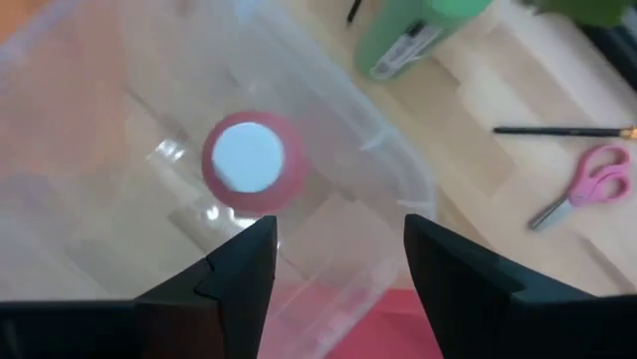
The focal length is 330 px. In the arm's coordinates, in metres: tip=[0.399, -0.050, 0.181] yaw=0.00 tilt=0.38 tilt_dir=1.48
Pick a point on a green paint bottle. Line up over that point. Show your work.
Green paint bottle: pixel (414, 23)
Going straight down, the gripper lands at: (321, 202)
Offset right in the picture ≈ 0.048 m
Offset up in the picture ≈ 0.109 m
Picture right, in the arm's axes = (cos(yaw), sin(yaw)) = (cos(0.00), sin(0.00)) = (1.000, 0.000)
Picture up, in the arm's axes = (-sin(yaw), cos(yaw)) = (0.000, 1.000)
Move = offset right × picture right + offset up × picture up = 0.048 × (1.000, 0.000) + 0.109 × (0.000, 1.000) = (0.048, 0.109) m
New position = tip + move = (0.399, -0.050) + (0.048, 0.109) = (0.447, 0.059) m
Length of the move = √(0.048² + 0.109²) = 0.119 m
Lined up before moving (within 0.02 m)? 0.119 ≥ 0.02, so no
